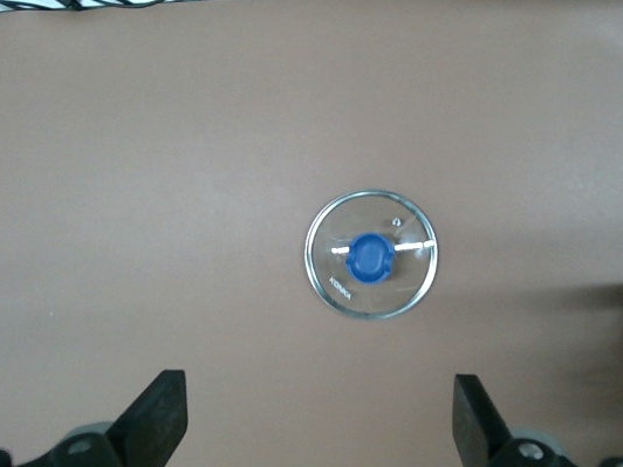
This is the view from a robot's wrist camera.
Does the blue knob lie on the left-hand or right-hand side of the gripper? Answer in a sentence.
Horizontally, the blue knob is offset from the gripper to the right.

